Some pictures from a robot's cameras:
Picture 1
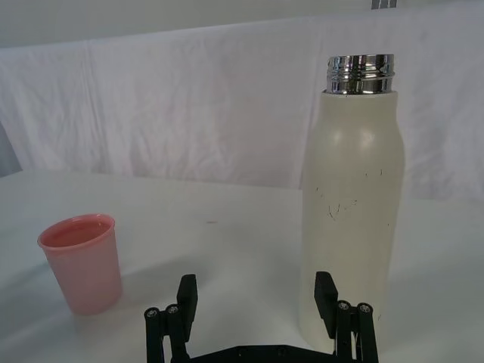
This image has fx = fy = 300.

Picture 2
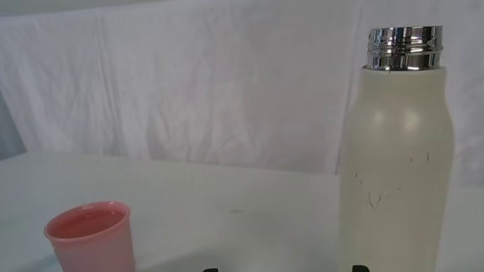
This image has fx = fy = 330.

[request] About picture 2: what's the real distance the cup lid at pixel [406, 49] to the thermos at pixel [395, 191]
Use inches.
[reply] 3.2 inches
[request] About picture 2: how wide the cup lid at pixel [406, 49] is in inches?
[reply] 0.9 inches
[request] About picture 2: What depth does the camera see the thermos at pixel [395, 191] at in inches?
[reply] 7.8 inches
